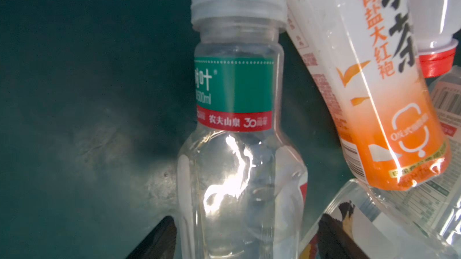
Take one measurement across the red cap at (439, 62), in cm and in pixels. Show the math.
Real span ≈ 1.5 cm
Edge pixels: (437, 53), (442, 74)
Span in the image = √((442 − 437)² + (74 − 53)²) = 22 px
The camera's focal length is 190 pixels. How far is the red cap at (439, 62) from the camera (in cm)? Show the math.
Depth = focal length × real span ÷ span in the image = 190 × 1.5 ÷ 22 = 13.0 cm
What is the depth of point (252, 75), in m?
0.071
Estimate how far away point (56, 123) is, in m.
0.101
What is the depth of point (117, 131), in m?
0.110
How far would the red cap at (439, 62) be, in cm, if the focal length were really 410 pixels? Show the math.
Depth = focal length × real span ÷ span in the image = 410 × 1.5 ÷ 22 = 28.0 cm
